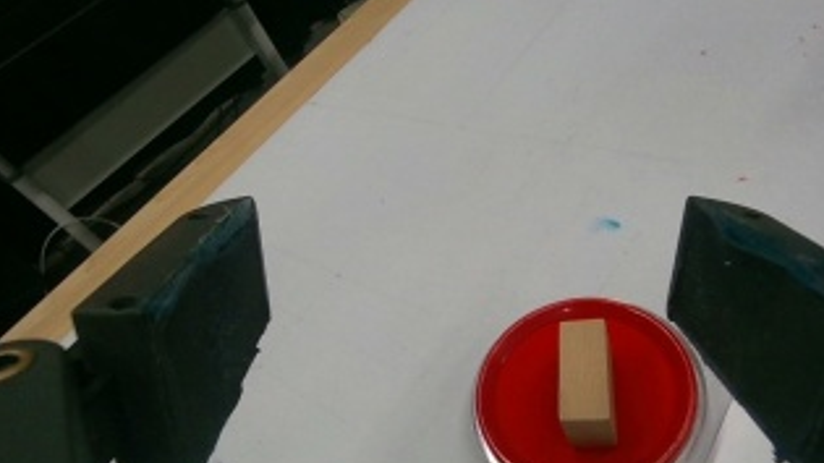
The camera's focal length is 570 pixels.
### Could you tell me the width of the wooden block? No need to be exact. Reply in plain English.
The span of the wooden block from edge to edge is 15 mm.

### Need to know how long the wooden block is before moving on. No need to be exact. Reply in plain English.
The maximum extent of the wooden block is roughly 39 mm.

